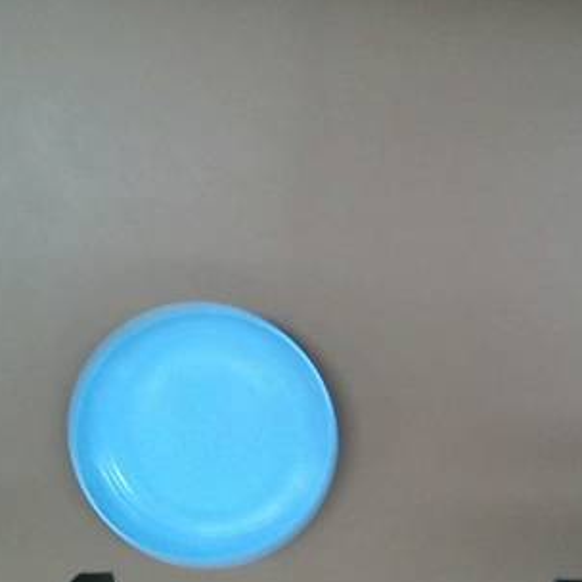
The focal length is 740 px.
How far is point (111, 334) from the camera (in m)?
0.569
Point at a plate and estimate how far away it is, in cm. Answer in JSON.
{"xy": [203, 425], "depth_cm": 57.2}
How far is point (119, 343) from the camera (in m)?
0.548
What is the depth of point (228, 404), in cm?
57.2
